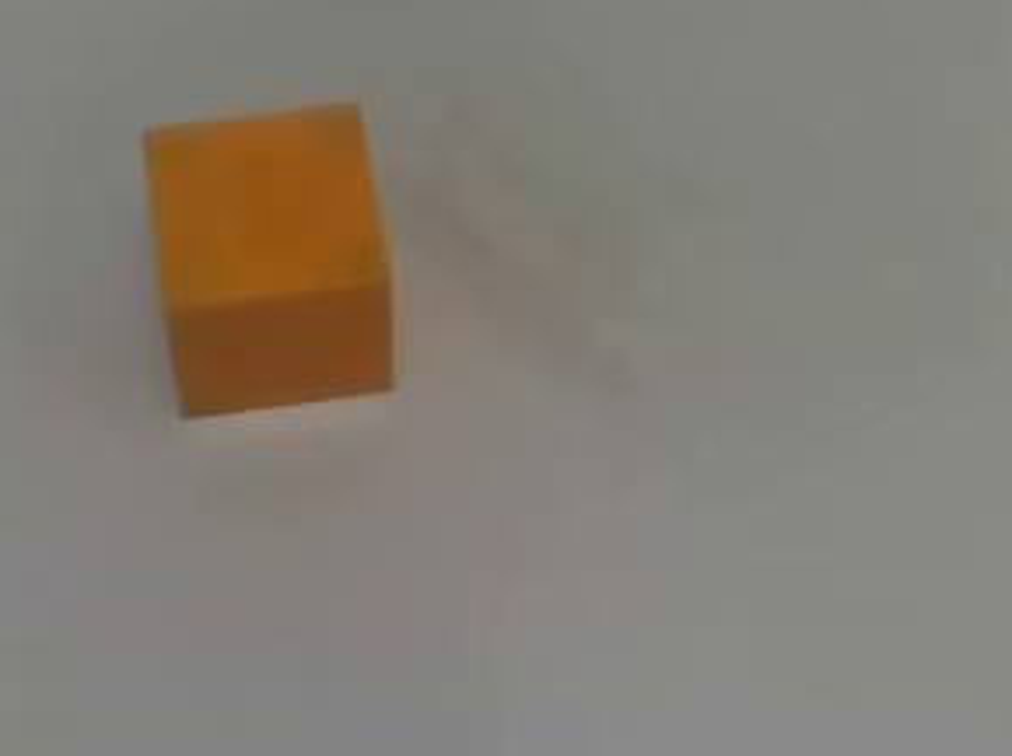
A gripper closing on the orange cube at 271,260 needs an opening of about 3.8 cm.
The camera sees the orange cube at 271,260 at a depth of 36.0 cm.
